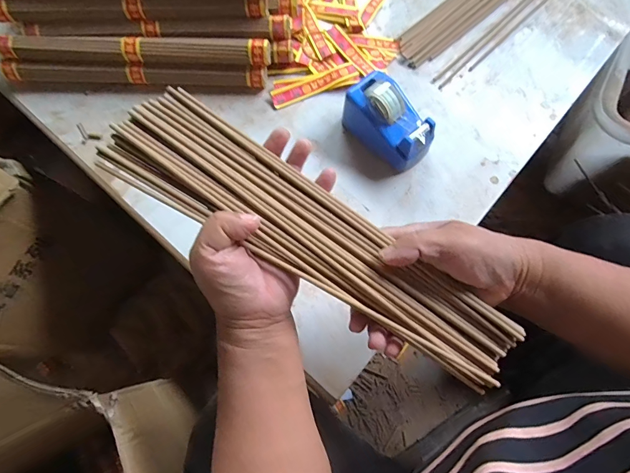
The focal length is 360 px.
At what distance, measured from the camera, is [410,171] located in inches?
16.01

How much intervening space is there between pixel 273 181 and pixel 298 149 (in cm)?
3.4

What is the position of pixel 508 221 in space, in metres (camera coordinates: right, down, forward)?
(0.442, -0.035, 0.828)

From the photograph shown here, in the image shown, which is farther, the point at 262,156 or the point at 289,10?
the point at 289,10

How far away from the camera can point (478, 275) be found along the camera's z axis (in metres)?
0.248

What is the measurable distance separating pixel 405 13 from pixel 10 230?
23.83 inches

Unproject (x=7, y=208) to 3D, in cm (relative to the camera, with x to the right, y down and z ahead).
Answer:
(-40.8, -3.8, 48.0)

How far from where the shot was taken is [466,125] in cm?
42.3

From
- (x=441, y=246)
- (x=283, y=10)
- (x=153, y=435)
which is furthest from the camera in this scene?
(x=283, y=10)

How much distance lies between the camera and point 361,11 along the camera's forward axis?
0.478 m

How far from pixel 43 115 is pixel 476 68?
0.536 metres

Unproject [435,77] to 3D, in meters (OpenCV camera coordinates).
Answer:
(0.147, -0.193, 0.440)

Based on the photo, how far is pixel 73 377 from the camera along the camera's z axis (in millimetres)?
756

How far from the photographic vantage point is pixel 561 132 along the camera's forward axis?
852mm

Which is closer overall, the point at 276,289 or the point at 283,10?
the point at 276,289

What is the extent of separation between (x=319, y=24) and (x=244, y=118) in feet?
0.532

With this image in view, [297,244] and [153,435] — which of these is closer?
[297,244]

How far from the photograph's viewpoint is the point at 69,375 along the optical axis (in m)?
0.752

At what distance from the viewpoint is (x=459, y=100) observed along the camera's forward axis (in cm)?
43.2

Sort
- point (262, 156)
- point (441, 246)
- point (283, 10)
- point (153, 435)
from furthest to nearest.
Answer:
point (283, 10) > point (153, 435) > point (262, 156) > point (441, 246)

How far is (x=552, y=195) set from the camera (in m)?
0.811

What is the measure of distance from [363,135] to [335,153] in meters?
0.038

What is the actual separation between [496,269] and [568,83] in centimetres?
32.3
